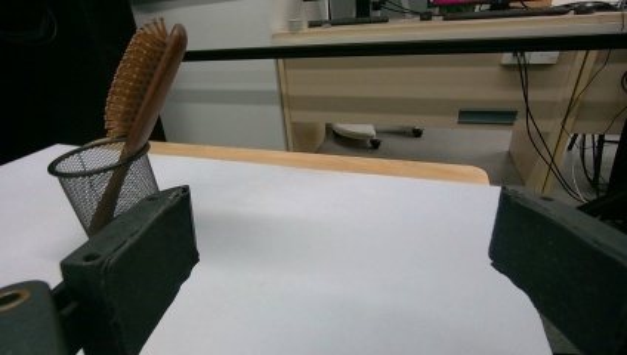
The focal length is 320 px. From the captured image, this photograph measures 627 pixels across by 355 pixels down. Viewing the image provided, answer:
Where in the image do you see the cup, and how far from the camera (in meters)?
[99, 181], 0.292 meters

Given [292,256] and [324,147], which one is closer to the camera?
[292,256]

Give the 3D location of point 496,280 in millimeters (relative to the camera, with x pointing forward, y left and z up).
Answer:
(265, -153, -85)

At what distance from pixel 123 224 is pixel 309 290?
0.720 feet

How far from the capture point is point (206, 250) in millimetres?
327

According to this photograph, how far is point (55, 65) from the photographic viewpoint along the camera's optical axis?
1.315 meters

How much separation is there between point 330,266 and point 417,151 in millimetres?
1696

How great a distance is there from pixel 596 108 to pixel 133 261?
1499mm

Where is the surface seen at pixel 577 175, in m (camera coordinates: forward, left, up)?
(1.432, -1.195, 0.014)

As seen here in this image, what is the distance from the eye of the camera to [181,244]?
0.085 metres

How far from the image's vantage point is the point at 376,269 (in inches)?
11.28

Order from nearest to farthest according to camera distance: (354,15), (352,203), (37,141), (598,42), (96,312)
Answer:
(96,312), (352,203), (598,42), (37,141), (354,15)

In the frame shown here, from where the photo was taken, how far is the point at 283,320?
246mm

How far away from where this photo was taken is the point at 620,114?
1.103 meters

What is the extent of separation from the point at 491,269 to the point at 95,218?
0.370 meters

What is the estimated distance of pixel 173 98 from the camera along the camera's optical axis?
1.709 metres

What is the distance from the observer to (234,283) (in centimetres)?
28.4

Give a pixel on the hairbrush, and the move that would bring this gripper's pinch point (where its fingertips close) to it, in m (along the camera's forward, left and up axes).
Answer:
[141,82], offset (0.172, 0.161, 0.094)

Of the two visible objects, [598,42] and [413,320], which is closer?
[413,320]
